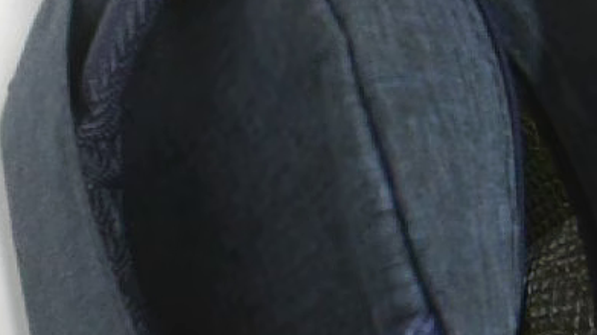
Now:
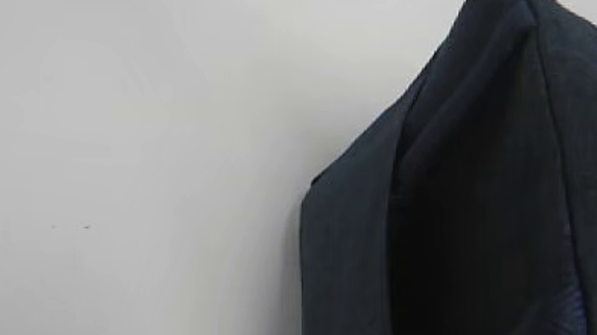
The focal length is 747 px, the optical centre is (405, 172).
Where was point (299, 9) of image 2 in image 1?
out of view
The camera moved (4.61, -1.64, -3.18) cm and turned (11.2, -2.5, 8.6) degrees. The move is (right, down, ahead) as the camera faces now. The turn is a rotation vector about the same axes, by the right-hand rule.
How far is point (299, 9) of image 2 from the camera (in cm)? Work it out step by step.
Match in image 1: out of view, so can't triangulate
Depth ≈ 51.6 cm
